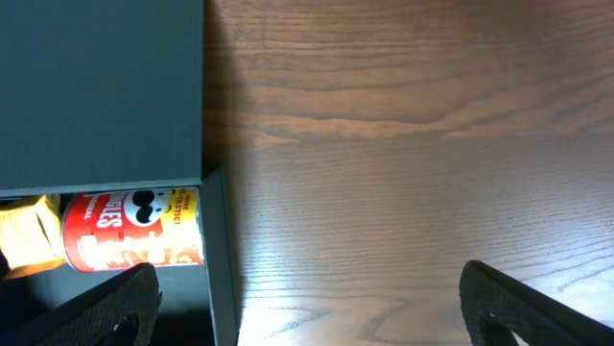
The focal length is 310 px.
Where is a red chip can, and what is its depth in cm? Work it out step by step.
Pixel: (129, 229)
Endpoints: (62, 234), (200, 225)
Apparent size = √((200 − 62)² + (234 − 225)²) = 138 px
True size ≈ 9.7 cm
Distance = focal length × true size ÷ apparent size = 310 × 9.7 ÷ 138 = 21.8 cm
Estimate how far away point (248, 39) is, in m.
0.272
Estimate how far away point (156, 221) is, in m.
0.226
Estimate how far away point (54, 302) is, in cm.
30.1
